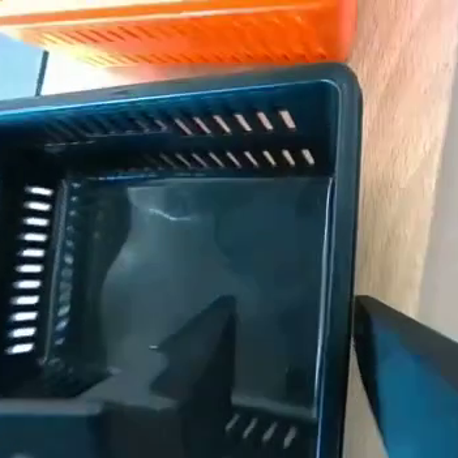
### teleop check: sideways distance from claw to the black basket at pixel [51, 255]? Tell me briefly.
Close to 4.0 inches left.

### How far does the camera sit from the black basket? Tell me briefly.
7.3 inches.

